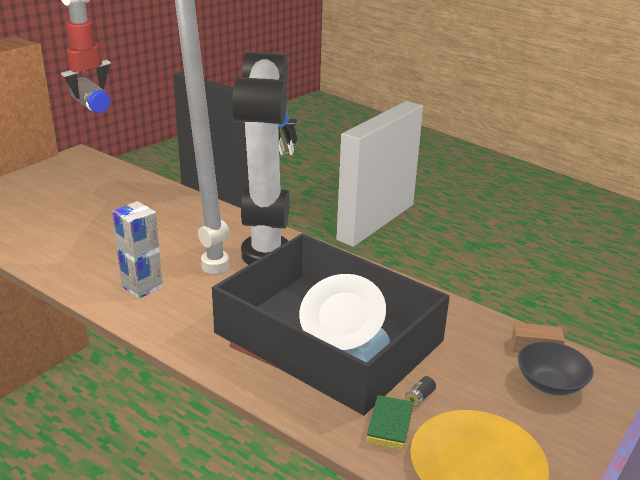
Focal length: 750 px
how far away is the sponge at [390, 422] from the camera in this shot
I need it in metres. 1.39
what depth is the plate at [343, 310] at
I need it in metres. 1.55
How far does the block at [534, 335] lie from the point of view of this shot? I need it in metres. 1.59
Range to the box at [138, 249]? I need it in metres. 1.69
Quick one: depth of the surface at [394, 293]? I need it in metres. 1.66
